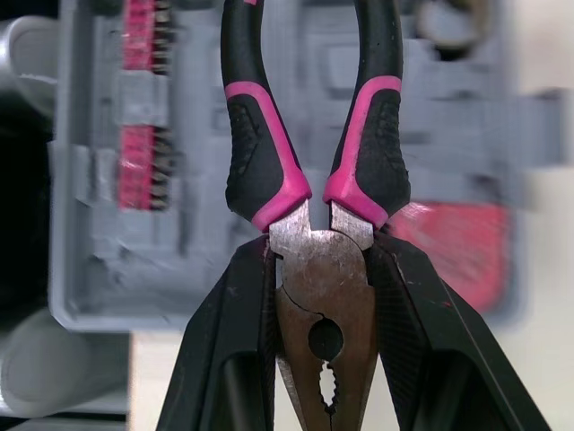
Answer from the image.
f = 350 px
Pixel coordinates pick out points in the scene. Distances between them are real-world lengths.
**How far is it from pixel (496, 183) over to pixel (486, 128)?**
~3.1 cm

**How far is it from pixel (455, 309) over to pixel (293, 320)?**
~3.6 cm

**How far is it from pixel (523, 308) over to pixel (460, 95)?**
~12.4 cm

**What's the depth of pixel (496, 183) in this frame?**
Somewhere near 18.6 cm.

**Can you tell if pixel (293, 320) is more than 3.4 cm away from the camera? (yes/no)**
yes

**What's the depth of pixel (455, 309) in this frame?**
It's 6.3 cm away.

